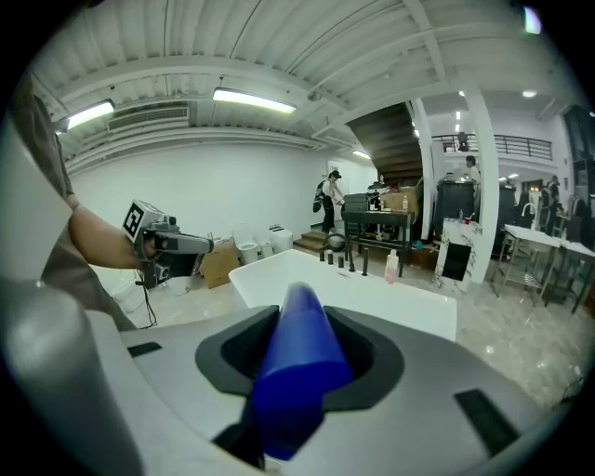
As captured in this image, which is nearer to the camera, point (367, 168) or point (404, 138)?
point (404, 138)

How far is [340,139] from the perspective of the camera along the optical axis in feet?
10.215

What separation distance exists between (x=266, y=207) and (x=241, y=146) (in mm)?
1449

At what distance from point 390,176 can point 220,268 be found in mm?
4475

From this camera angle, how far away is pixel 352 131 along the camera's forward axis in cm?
257.8

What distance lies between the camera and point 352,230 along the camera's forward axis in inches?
109.41

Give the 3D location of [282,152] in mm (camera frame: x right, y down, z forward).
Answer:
(-459, -2055, 3101)

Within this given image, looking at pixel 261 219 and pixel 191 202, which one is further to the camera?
pixel 261 219

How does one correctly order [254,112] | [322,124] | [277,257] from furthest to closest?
[322,124], [254,112], [277,257]

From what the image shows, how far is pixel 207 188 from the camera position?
2.289 m

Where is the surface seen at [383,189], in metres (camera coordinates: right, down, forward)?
(1.869, -1.089, 2.822)

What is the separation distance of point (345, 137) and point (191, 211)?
3880 millimetres

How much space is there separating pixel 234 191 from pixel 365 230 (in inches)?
106.71

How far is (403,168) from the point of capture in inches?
113.53

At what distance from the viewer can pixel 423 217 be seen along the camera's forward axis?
1757mm

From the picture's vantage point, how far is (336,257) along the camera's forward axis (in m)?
2.596

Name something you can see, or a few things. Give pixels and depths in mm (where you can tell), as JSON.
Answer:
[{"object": "tub", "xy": [372, 294], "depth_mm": 806}, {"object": "bottle", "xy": [295, 359]}]

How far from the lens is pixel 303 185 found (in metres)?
3.609
